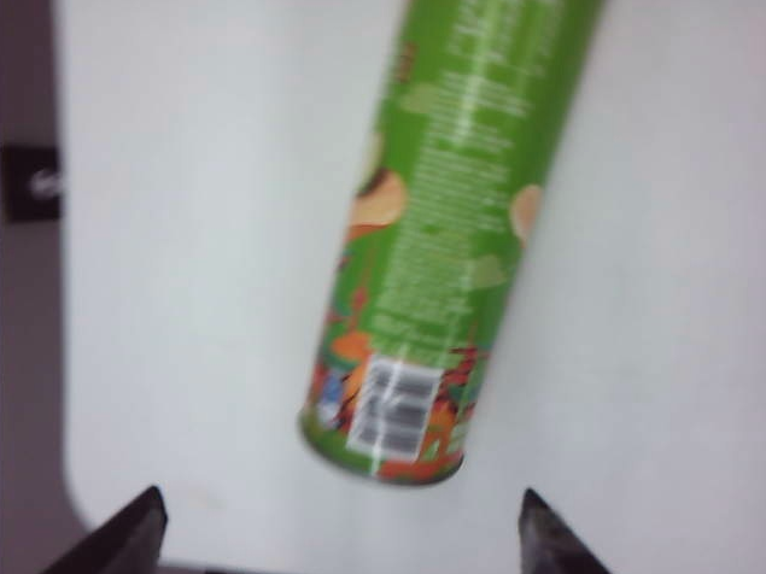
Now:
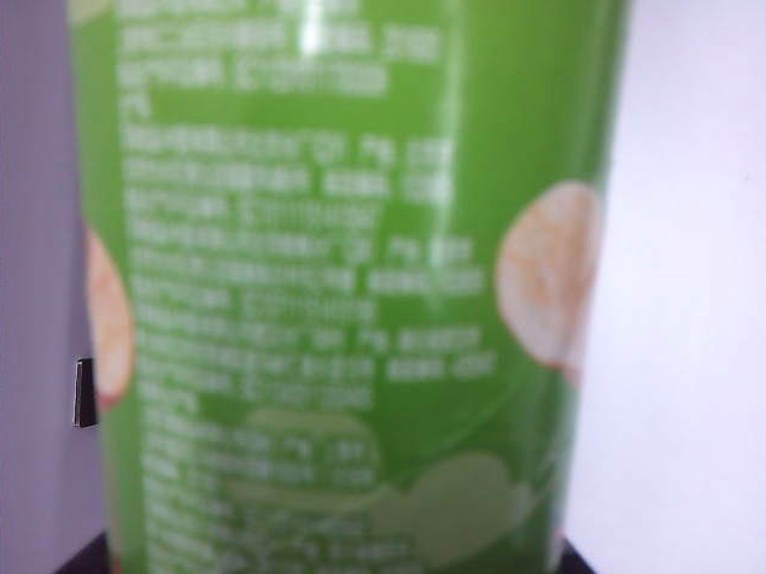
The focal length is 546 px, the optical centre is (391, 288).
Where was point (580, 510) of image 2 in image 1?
[610, 92]
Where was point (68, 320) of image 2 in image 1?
out of view
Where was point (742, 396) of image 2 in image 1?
out of view
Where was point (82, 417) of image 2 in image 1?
[10, 207]
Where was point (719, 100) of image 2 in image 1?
out of view
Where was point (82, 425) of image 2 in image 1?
[11, 216]
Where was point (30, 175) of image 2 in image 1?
out of view
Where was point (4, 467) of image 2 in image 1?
out of view
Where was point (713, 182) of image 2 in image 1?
out of view
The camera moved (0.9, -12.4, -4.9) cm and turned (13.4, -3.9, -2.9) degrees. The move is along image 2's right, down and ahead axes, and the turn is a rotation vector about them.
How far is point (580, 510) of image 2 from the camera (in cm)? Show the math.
In image 1: (610, 92)
Lens distortion: small
Without the rotation = (610, 92) rotated by (-13.4, 3.9, 2.9) degrees = (648, 235)
Parallax in y = 235 − 510 = -275 px
Pixels from centre = 235 − 288 = -53 px
Depth = (focal length × move down − pixels from centre × move ahead) ÷ parallax = (546 × (-12.4) − (-53) × (-4.9)) ÷ (-275) = (-6770.4 − 259.7) ÷ (-275) = -7030.1 ÷ (-275) = 25.6 cm
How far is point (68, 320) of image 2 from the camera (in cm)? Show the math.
In image 1: out of view, so can't triangulate
Depth ≈ 66.4 cm
